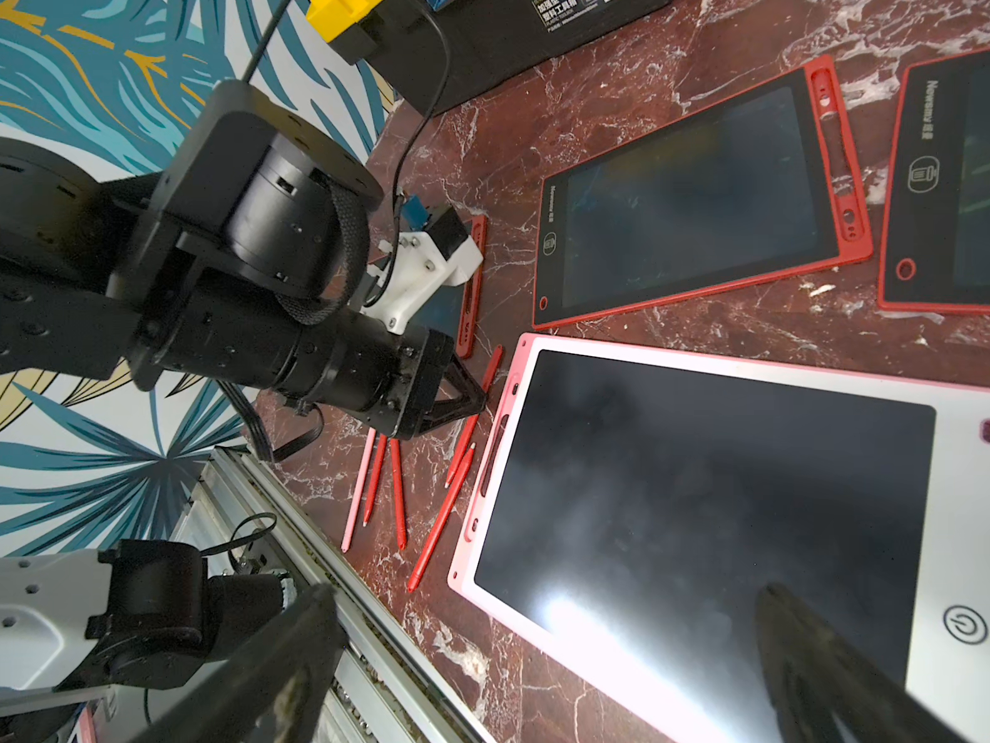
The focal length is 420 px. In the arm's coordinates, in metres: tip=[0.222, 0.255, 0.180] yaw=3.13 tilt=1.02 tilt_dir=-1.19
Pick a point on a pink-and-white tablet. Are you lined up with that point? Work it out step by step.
Pink-and-white tablet: pixel (680, 477)
Where the gripper would land if lowered vertically: (709, 589)
Gap right in the image ≈ -0.008 m
Gap up in the image ≈ 0.054 m
Image right, in the arm's axes = (cos(yaw), sin(yaw)) = (cos(3.13), sin(3.13)) = (-1.000, 0.012)
Image up, in the arm's axes = (-sin(yaw), cos(yaw)) = (-0.012, -1.000)
Move = gap right · image right + gap up · image up = -0.008 · (-1.000, 0.012) + 0.054 · (-0.012, -1.000) = (0.007, -0.054) m
Target = tip + move = (0.222, 0.255) + (0.007, -0.054) = (0.229, 0.201) m
Distance to move = √(0.007² + (-0.054)²) = 0.054 m
Lined up (within 0.02 m)? 0.054 ≥ 0.02, so no
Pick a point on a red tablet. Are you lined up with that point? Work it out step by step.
Red tablet: pixel (726, 201)
Where the gripper would land if lowered vertically: (709, 589)
Gap right in the image ≈ 0.047 m
Gap up in the image ≈ 0.219 m
Image right, in the arm's axes = (cos(yaw), sin(yaw)) = (cos(3.13), sin(3.13)) = (-1.000, 0.012)
Image up, in the arm's axes = (-sin(yaw), cos(yaw)) = (-0.012, -1.000)
Move = gap right · image right + gap up · image up = 0.047 · (-1.000, 0.012) + 0.219 · (-0.012, -1.000) = (-0.050, -0.218) m
Target = tip + move = (0.222, 0.255) + (-0.050, -0.218) = (0.172, 0.037) m
Distance to move = √((-0.050)² + (-0.218)²) = 0.224 m
Lined up (within 0.02 m)? 0.224 ≥ 0.02, so no
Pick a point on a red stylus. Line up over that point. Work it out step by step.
Red stylus: pixel (467, 459)
Where the gripper would land if lowered vertically: (709, 589)
Gap right in the image ≈ -0.174 m
Gap up in the image ≈ 0.084 m
Image right, in the arm's axes = (cos(yaw), sin(yaw)) = (cos(3.13), sin(3.13)) = (-1.000, 0.012)
Image up, in the arm's axes = (-sin(yaw), cos(yaw)) = (-0.012, -1.000)
Move = gap right · image right + gap up · image up = -0.174 · (-1.000, 0.012) + 0.084 · (-0.012, -1.000) = (0.173, -0.086) m
Target = tip + move = (0.222, 0.255) + (0.173, -0.086) = (0.395, 0.169) m
Distance to move = √(0.173² + (-0.086)²) = 0.193 m
Already lined up (within 0.02 m)? 0.193 ≥ 0.02, so no
